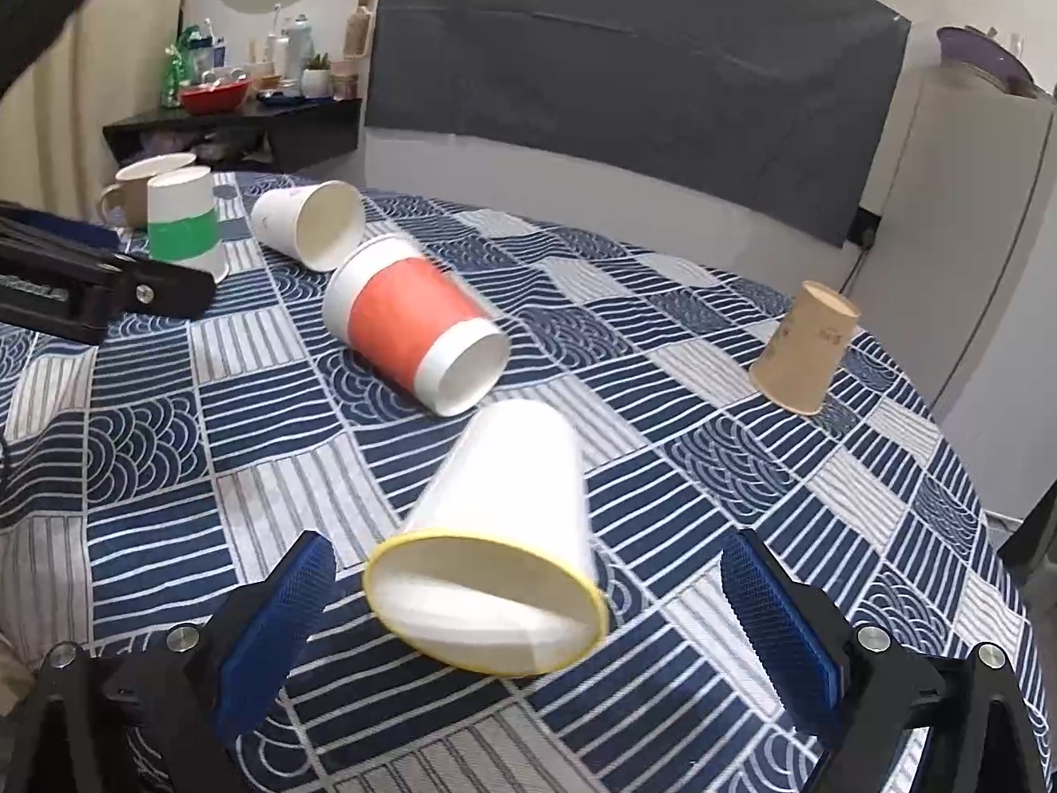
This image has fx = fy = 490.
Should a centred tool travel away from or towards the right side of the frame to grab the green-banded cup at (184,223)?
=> Away from
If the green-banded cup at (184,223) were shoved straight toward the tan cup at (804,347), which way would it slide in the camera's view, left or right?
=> Right
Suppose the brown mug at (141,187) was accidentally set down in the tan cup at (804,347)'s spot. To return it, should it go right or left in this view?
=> Left
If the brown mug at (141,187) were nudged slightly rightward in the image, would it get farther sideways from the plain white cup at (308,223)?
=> No
